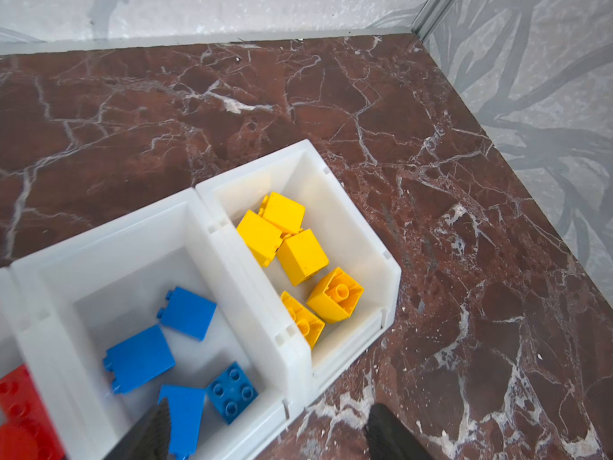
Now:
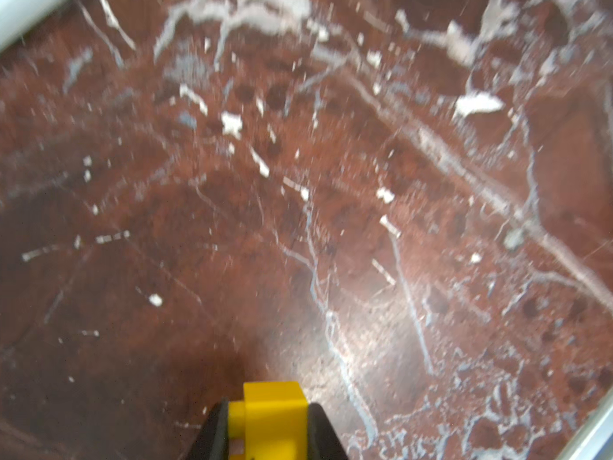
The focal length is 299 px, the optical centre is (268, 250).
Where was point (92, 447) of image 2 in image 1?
out of view
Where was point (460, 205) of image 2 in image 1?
out of view
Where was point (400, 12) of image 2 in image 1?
[418, 420]
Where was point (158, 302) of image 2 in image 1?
out of view
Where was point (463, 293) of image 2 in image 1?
out of view
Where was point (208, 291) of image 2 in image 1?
out of view
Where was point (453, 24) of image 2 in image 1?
[444, 431]
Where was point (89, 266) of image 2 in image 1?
out of view
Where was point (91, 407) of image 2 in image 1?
out of view
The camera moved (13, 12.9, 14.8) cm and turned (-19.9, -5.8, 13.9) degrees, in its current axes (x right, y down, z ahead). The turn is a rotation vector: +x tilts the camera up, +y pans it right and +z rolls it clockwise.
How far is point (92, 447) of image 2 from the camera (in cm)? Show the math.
Match in image 1: out of view, so can't triangulate
Depth by eye ~ 12.1 cm
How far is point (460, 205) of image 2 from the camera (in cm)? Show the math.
Match in image 1: out of view, so can't triangulate
Depth by eye ~ 15.3 cm
